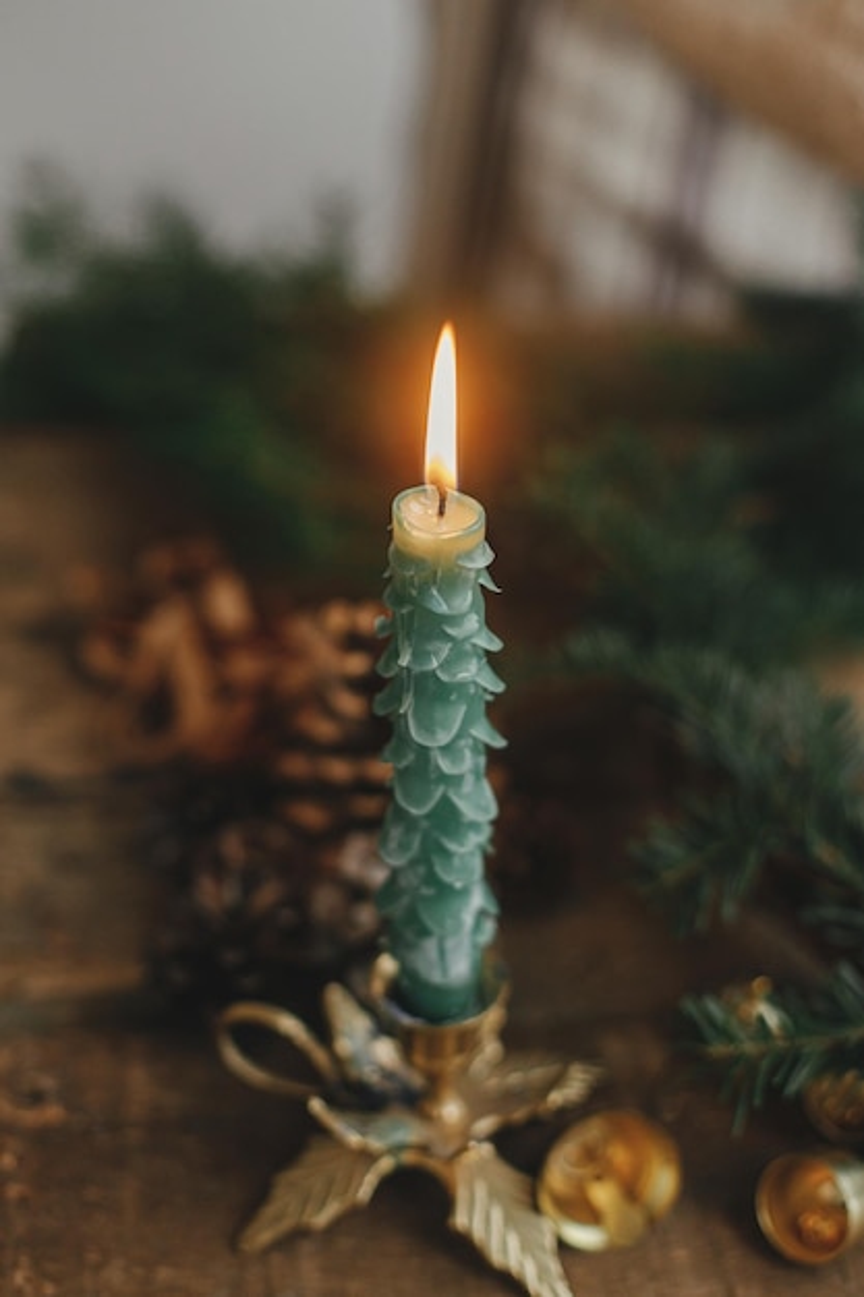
**Question:** Ignore everything else; how wide is the green candle at pixel x=438, y=734?
**Answer:** 0.9 in

**Question:** How wide is the small gold ornament at pixel x=610, y=1179 where the fingers would close on it?
**Answer:** 1.2 in

**Question:** How long is the green candle at pixel x=438, y=734 in reality?
**Answer:** 5.9 in

**Question:** Estimate depth: the candle flame.
**Answer:** 17.2 in

